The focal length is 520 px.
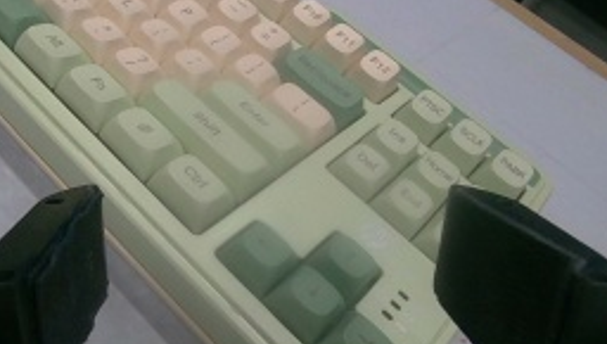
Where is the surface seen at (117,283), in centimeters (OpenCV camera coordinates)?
(-5.7, 3.4, 15.0)

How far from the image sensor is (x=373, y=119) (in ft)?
0.691

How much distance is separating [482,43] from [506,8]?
0.128 m

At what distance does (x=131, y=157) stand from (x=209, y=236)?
0.113 feet

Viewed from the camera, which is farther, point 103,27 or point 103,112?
point 103,27

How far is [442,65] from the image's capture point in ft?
1.090

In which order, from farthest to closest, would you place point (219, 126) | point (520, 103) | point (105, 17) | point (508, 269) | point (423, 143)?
1. point (520, 103)
2. point (423, 143)
3. point (105, 17)
4. point (219, 126)
5. point (508, 269)

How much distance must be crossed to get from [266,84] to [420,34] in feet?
0.608

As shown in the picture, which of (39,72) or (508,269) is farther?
(39,72)

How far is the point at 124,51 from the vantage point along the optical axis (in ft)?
0.574

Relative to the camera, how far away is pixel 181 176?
0.495ft

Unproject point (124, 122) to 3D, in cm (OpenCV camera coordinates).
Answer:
(-5.6, -1.6, 15.6)

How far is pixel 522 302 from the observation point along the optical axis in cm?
8.3

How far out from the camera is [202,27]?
20.5cm

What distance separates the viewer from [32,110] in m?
0.156

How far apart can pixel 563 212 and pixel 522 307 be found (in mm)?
217

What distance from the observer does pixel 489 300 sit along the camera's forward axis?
90 millimetres

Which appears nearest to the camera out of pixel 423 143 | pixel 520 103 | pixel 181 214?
pixel 181 214

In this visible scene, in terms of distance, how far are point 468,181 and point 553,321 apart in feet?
0.431

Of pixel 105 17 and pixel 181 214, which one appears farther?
pixel 105 17

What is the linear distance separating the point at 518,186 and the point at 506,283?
125 millimetres

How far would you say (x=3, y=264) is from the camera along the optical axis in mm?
64

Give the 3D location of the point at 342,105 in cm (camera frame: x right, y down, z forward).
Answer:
(1.4, -2.5, 19.8)
